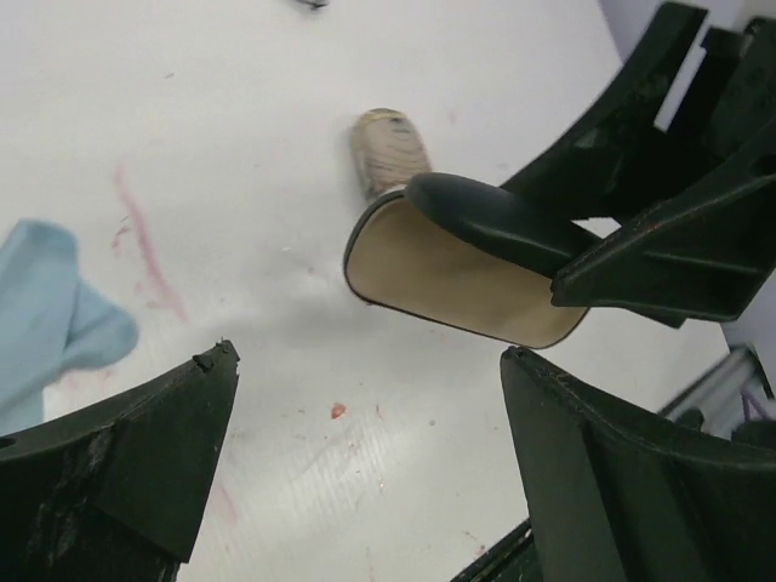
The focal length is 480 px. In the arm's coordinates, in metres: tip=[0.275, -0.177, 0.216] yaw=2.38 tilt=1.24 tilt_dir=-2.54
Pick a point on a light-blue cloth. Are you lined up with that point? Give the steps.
Light-blue cloth: at (61, 326)
Going straight down, the gripper lands at: (223, 403)
Error right in the picture ≈ -0.095 m
Error up in the picture ≈ 0.038 m
Picture right, in the arm's axes = (cos(yaw), sin(yaw)) = (cos(2.38), sin(2.38)) = (-0.724, 0.690)
Picture up, in the arm's axes = (-sin(yaw), cos(yaw)) = (-0.690, -0.724)
Move = error right · picture right + error up · picture up = -0.095 · (-0.724, 0.690) + 0.038 · (-0.690, -0.724) = (0.043, -0.093) m
Target = tip + move = (0.275, -0.177) + (0.043, -0.093) = (0.318, -0.270) m
Length of the move = √(0.043² + (-0.093)²) = 0.102 m
Lined up (within 0.02 m)? 0.102 ≥ 0.02, so no
